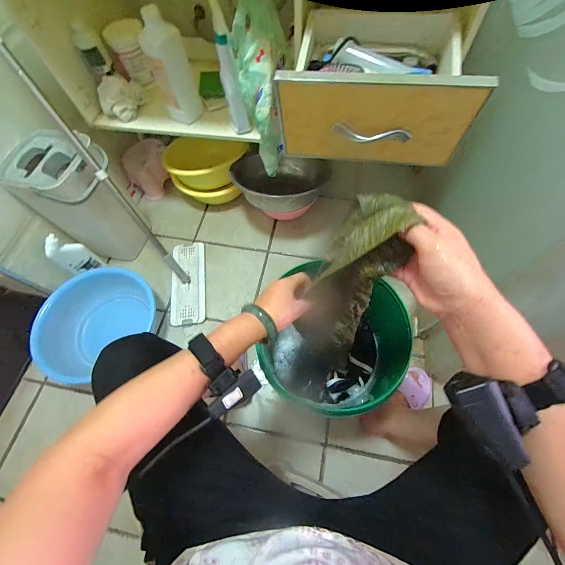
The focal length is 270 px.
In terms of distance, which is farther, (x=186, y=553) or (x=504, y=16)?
(x=504, y=16)

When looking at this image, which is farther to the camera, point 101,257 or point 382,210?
point 101,257

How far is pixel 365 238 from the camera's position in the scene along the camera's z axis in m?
0.298

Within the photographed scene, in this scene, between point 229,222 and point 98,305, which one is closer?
point 98,305

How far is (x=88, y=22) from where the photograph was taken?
0.763 meters

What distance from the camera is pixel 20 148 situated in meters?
0.785

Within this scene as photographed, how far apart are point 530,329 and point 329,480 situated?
2.325 ft

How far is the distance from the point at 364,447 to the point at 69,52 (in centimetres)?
132.8

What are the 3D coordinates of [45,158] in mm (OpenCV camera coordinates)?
(-666, -348, 794)

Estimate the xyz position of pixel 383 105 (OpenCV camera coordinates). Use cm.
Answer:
(16.7, -29.1, 45.7)

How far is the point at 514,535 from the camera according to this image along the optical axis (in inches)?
13.51

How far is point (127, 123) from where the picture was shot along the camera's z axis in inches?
34.10

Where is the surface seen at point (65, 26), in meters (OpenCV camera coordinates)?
(-0.551, -0.648, 0.726)

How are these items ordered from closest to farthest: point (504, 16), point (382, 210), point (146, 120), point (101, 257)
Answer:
point (382, 210), point (504, 16), point (146, 120), point (101, 257)

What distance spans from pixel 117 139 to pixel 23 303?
74.0cm

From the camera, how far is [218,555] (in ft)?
1.095

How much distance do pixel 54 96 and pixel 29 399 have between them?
2.923 feet

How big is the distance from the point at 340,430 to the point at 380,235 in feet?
2.225

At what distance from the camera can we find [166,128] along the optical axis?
0.902m

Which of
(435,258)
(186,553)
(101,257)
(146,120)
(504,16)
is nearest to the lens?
(435,258)

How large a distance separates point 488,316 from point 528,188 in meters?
0.463

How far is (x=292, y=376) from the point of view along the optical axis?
69.9 cm

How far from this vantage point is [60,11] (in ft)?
2.321
